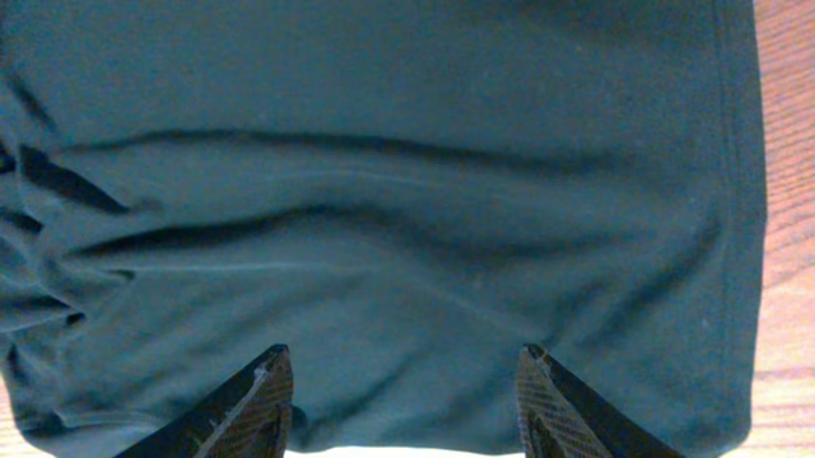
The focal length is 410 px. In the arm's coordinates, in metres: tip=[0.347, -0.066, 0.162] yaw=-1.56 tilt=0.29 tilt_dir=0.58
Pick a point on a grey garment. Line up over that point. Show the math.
Grey garment: at (403, 186)
Where the gripper would land: (448, 232)
Error right in the picture ≈ -0.030 m
Error up in the picture ≈ 0.028 m
Picture right, in the arm's axes = (cos(yaw), sin(yaw)) = (cos(-1.56), sin(-1.56)) = (0.011, -1.000)
Picture up, in the arm's axes = (-sin(yaw), cos(yaw)) = (1.000, 0.011)
Move = error right × picture right + error up × picture up = -0.030 × (0.011, -1.000) + 0.028 × (1.000, 0.011) = (0.028, 0.030) m
Target = tip + move = (0.347, -0.066) + (0.028, 0.030) = (0.375, -0.036) m
Distance to move = √(0.028² + 0.030²) = 0.041 m
Lined up already (within 0.02 m)? 0.041 ≥ 0.02, so no
